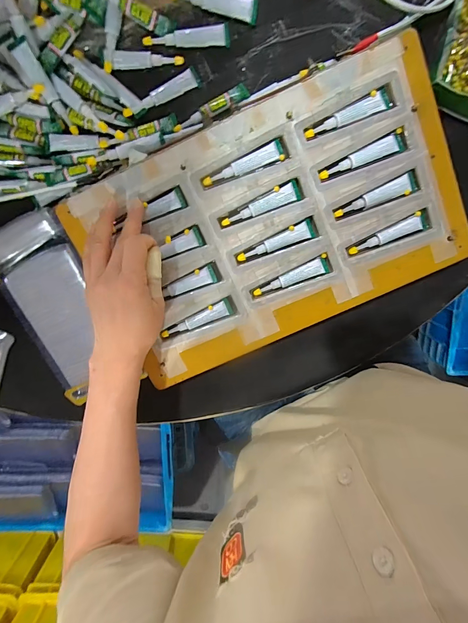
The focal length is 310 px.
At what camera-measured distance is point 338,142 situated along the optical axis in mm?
313

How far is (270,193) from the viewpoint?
0.321 meters

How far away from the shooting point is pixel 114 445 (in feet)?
0.999

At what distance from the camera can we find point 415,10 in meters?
0.312

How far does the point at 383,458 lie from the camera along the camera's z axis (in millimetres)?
216

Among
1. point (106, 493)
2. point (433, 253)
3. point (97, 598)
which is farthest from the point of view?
point (433, 253)

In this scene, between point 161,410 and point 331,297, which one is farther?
point 161,410

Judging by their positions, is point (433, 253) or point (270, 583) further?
point (433, 253)

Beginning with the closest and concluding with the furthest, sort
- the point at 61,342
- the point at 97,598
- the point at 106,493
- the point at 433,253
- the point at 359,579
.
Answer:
the point at 359,579 < the point at 97,598 < the point at 106,493 < the point at 433,253 < the point at 61,342

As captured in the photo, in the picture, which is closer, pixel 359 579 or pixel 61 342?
pixel 359 579

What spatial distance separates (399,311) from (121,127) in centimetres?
37.7

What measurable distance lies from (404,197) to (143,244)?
10.58 inches

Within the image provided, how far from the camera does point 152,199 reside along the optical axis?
0.323 metres

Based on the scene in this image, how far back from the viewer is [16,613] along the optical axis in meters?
0.559

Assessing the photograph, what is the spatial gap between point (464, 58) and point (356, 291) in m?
0.259

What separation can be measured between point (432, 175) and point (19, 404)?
0.559 metres

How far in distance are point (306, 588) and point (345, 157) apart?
0.347 metres

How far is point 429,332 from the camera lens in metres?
0.686

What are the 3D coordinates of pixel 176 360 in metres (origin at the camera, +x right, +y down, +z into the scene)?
(-0.066, 0.057, 0.364)

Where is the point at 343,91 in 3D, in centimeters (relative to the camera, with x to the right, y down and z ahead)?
(10.5, -21.1, 30.1)

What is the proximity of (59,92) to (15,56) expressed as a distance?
45 mm

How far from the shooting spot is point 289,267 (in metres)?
0.339

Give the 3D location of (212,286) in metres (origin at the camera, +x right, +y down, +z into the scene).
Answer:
(-0.023, -0.028, 0.345)
